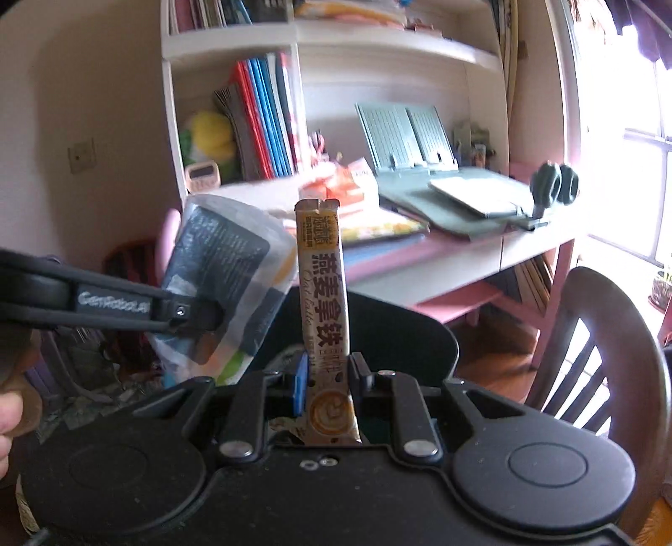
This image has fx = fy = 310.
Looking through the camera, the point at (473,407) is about 7.1 cm away.
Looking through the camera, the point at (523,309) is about 112.8 cm away.
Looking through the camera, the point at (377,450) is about 5.9 cm away.
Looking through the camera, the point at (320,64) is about 77.2 cm away.
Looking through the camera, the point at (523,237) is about 56.8 cm away.
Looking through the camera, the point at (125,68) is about 58.0 cm away.
